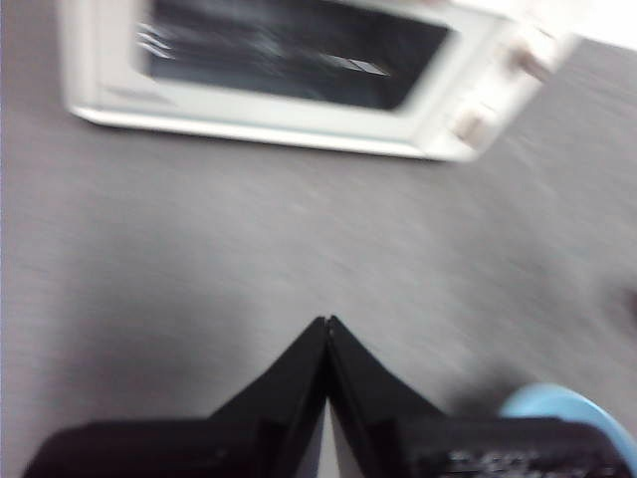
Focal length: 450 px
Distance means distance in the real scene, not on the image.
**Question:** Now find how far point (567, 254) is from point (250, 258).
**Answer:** 34.3 cm

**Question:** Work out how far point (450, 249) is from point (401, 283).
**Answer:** 7.3 cm

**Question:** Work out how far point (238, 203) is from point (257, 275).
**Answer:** 6.8 cm

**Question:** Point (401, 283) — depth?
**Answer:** 38.5 cm

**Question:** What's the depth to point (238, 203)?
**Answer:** 37.3 cm

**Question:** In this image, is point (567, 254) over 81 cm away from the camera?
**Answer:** no

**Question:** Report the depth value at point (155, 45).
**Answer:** 30.7 cm

